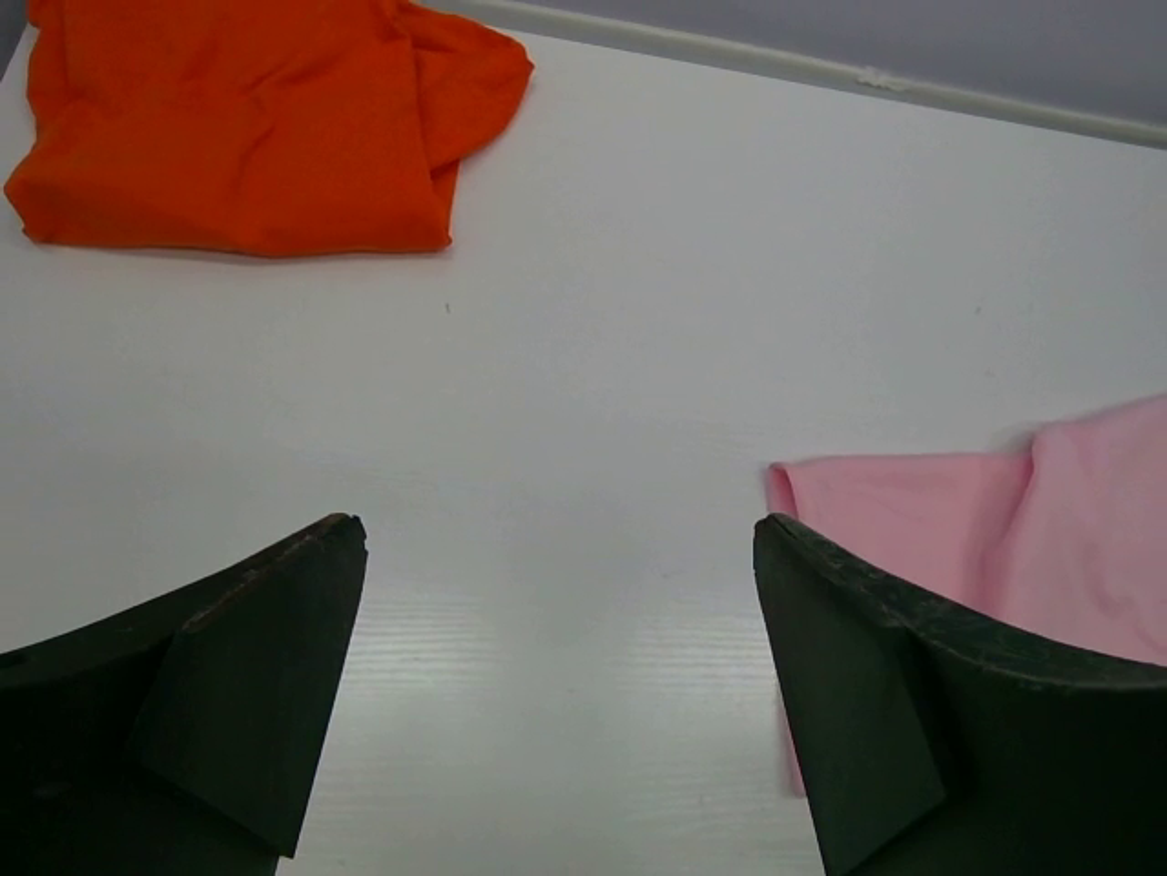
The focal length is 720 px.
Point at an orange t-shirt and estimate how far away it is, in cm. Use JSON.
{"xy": [258, 126], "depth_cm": 41.1}
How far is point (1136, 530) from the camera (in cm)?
44.5
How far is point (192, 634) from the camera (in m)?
0.085
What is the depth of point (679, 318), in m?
0.447
